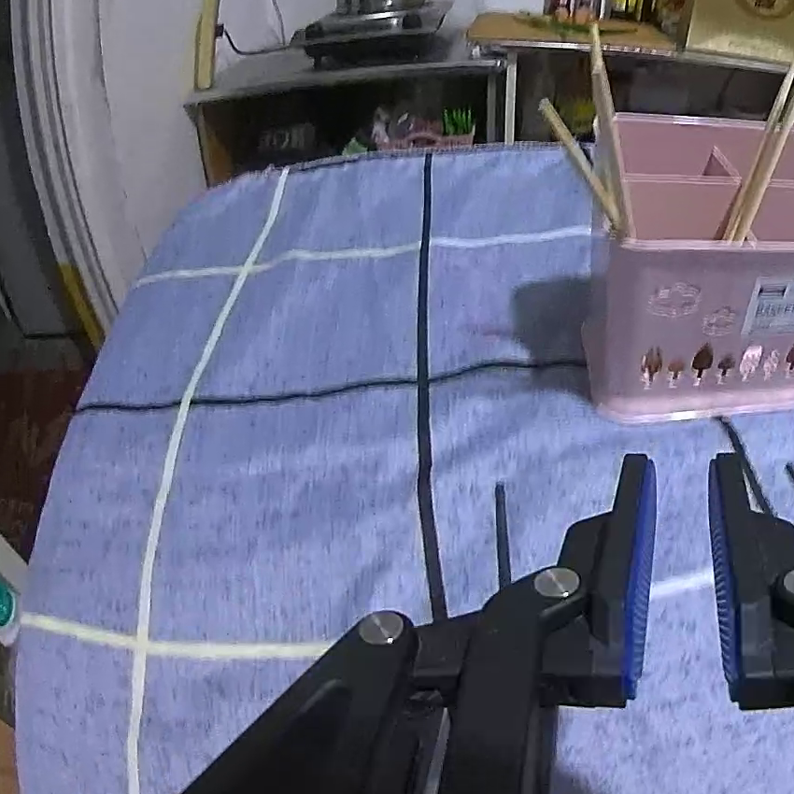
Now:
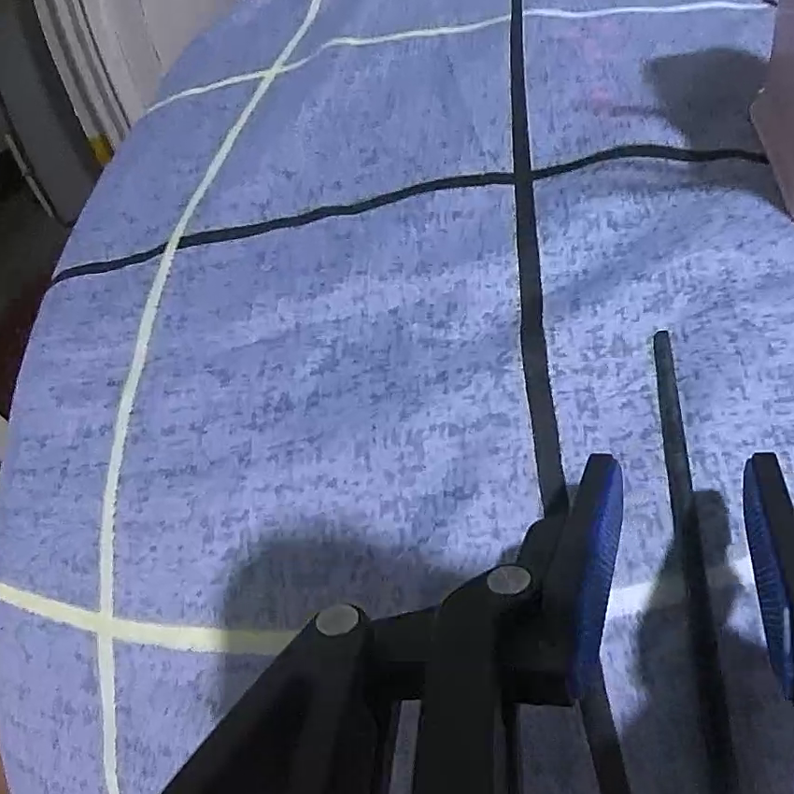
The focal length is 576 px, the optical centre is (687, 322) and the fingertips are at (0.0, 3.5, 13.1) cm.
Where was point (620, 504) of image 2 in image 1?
[470, 580]
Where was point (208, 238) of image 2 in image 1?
[212, 402]
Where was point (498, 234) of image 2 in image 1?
[406, 420]
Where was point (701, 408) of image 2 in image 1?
[519, 527]
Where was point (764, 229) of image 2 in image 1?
[571, 418]
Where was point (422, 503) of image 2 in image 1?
[361, 573]
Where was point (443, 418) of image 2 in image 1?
[372, 527]
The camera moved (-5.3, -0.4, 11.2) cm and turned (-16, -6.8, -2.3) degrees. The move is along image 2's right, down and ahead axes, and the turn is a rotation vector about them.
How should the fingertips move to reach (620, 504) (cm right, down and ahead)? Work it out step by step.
Match in image 1: (470, 580)
Lens distortion: too large to triangulate
Depth by eye ≈ 12.0 cm
Right of the camera ≈ -1.5 cm
Down from the camera ≈ 4.0 cm
Offset = (right, down, depth) - fingertips = (-1.5, 4.0, 12.0) - (0.0, 3.5, 13.1) = (-1.5, 0.5, -1.1) cm
Between the fingers? yes
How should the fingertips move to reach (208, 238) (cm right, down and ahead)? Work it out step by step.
Match in image 1: (212, 402)
Lens distortion: too large to triangulate
Depth by eye ≈ 17.5 cm
Right of the camera ≈ -19.9 cm
Down from the camera ≈ -3.5 cm
Offset = (right, down, depth) - fingertips = (-19.9, -3.5, 17.5) - (0.0, 3.5, 13.1) = (-19.9, -7.0, 4.4) cm
Between the fingers? no
